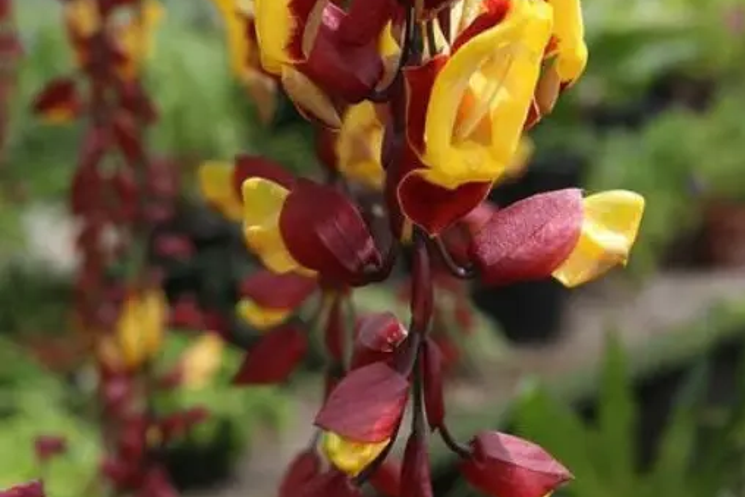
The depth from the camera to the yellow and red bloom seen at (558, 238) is 65.7cm.
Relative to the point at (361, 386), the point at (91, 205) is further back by 49.0cm.
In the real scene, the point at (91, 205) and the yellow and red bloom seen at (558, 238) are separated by 50.5cm, point to point.
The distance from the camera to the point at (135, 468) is 105.1cm.
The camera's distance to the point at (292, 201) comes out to 64.9cm.
